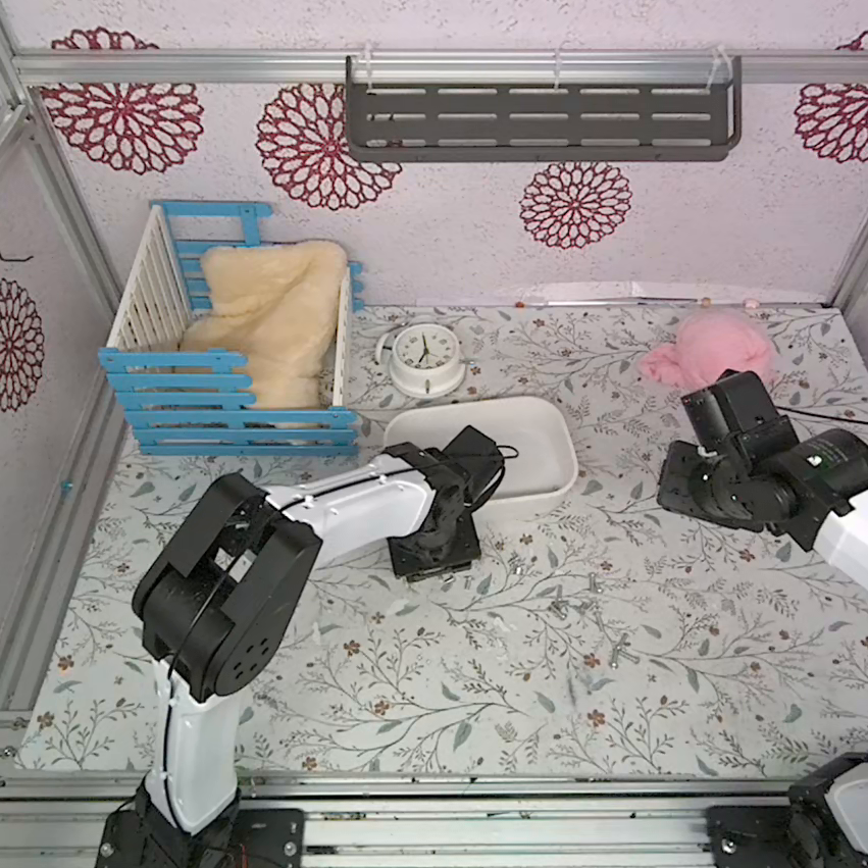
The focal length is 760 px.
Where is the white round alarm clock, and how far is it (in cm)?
(423, 359), 111.6 cm
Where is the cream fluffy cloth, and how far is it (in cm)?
(301, 285), 111.9 cm
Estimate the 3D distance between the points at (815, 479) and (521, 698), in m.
0.461
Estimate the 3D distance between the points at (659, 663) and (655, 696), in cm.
3.8
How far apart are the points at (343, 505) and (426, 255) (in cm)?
70.0
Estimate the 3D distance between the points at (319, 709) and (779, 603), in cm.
56.0
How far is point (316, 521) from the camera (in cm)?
55.2
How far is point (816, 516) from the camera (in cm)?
53.1
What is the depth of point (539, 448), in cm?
105.3
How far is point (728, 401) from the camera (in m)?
0.606
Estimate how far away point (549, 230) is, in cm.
119.0
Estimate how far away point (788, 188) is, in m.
1.126
